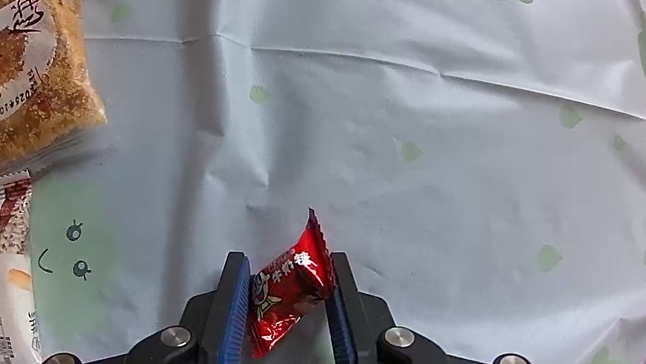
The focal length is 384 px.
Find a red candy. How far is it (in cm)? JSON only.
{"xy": [288, 287], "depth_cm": 10.7}
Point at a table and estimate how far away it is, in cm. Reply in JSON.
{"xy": [419, 74], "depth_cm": 14.3}
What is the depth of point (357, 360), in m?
0.073
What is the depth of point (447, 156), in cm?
13.4
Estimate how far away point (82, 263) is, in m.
0.125
